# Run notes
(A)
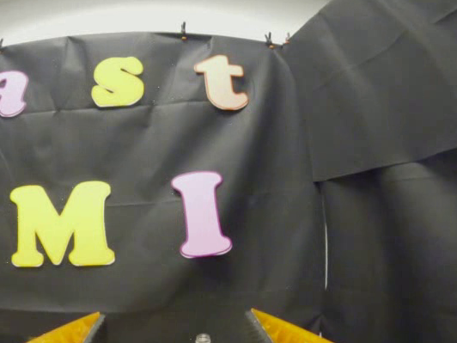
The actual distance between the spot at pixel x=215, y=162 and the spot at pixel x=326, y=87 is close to 539 millimeters.
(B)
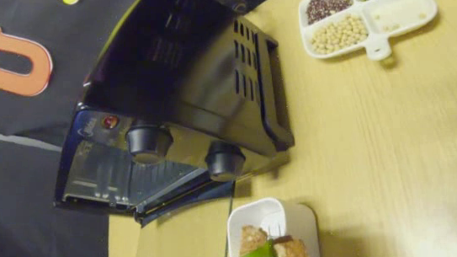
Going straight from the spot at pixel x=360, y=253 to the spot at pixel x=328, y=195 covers 69 millimeters.
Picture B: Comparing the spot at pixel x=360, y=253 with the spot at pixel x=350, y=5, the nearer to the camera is the spot at pixel x=360, y=253.
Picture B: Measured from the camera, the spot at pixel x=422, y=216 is 157 millimeters away.
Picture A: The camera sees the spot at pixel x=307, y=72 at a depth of 1065 millimeters.
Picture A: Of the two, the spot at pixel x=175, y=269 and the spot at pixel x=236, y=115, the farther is the spot at pixel x=236, y=115.
